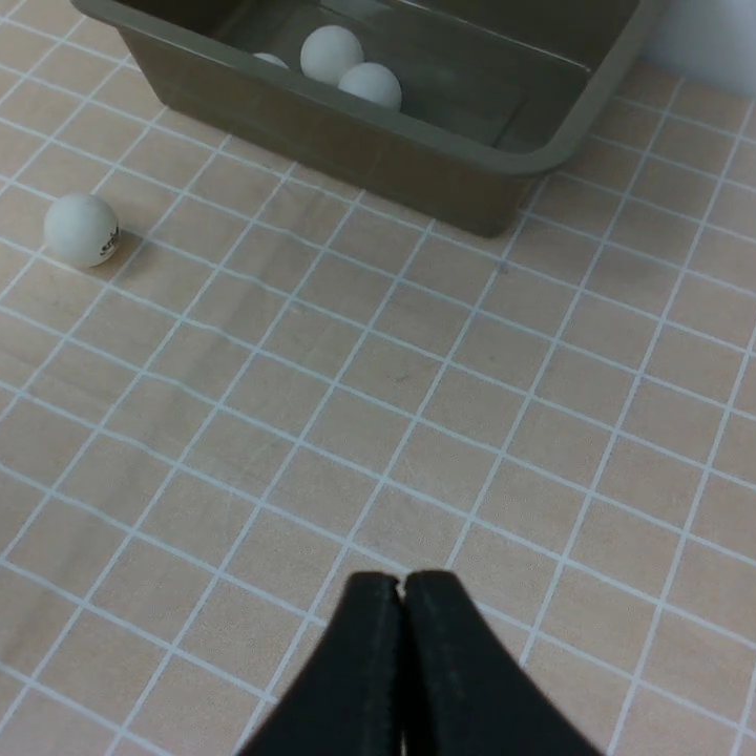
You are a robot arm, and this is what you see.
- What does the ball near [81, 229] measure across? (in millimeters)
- Close to 40 mm.
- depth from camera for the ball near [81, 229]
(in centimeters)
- Its depth is about 51.7 cm.
